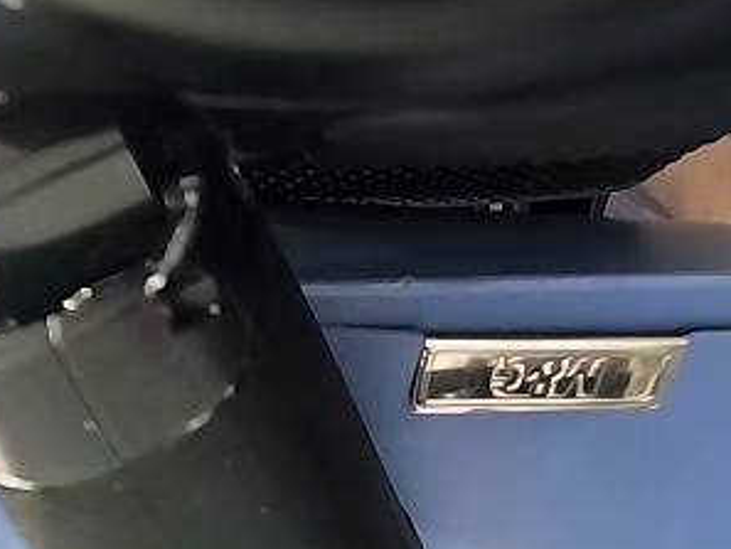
Which lies at the greater depth: pixel [141, 114] or pixel [417, 343]?
Answer: Pixel [417, 343] is further away.
Judge whether pixel [365, 542] lies more than 74 mm away from the camera. Yes or no?
Answer: No
More than 33 mm between the camera and pixel [257, 121]? Yes or no?
Answer: Yes
Of pixel [417, 350] and pixel [8, 215], is the latter farther from the camera? Yes or no?
Answer: No
Tell me the distance from the viewpoint to pixel [687, 400].
Answer: Close to 87 mm.
